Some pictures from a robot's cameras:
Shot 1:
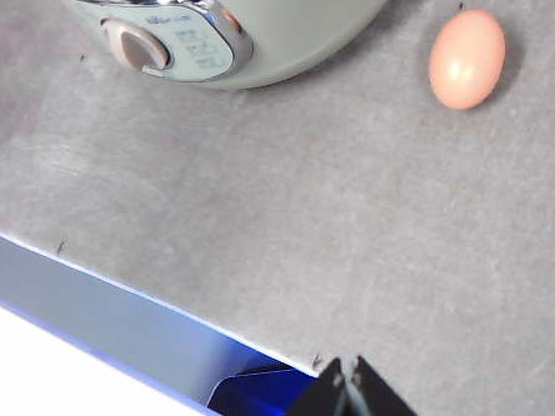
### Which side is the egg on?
Right

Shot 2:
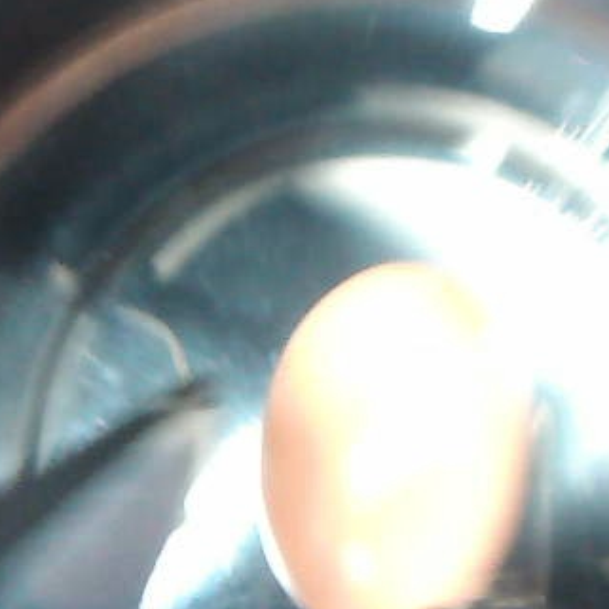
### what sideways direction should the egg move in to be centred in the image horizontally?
Left

